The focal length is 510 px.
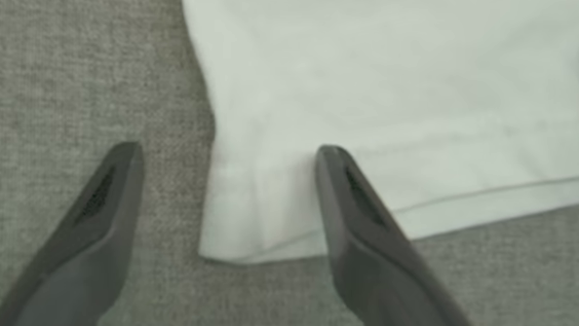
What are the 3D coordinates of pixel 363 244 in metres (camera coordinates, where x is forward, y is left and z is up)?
(0.085, -0.012, -0.013)

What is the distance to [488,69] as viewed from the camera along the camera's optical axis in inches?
5.07

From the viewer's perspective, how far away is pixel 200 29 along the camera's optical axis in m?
0.101

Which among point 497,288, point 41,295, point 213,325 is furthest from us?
point 497,288

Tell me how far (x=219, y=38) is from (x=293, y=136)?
26 mm

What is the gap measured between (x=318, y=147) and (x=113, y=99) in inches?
1.69

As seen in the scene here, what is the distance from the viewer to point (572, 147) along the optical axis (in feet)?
0.428

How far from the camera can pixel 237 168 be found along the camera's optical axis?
101 millimetres

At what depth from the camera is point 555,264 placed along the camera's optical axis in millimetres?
128

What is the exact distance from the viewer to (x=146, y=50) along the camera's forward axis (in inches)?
3.99

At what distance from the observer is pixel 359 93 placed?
0.384 feet

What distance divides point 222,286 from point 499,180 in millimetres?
69

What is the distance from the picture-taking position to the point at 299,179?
107 millimetres

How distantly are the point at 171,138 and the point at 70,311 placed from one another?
42 millimetres

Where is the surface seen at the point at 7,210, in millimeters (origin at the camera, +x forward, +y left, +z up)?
(86, 52, -9)

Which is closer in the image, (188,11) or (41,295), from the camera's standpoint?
(41,295)

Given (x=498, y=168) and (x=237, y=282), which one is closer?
(x=237, y=282)

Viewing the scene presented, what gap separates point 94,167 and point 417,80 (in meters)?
0.076

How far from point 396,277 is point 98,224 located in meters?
0.047

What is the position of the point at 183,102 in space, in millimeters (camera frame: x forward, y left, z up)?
(102, 22, 13)

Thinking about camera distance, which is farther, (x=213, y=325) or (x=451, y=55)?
(x=451, y=55)

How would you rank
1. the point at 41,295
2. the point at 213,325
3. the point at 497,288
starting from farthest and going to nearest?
the point at 497,288, the point at 213,325, the point at 41,295

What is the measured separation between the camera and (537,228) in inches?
5.01
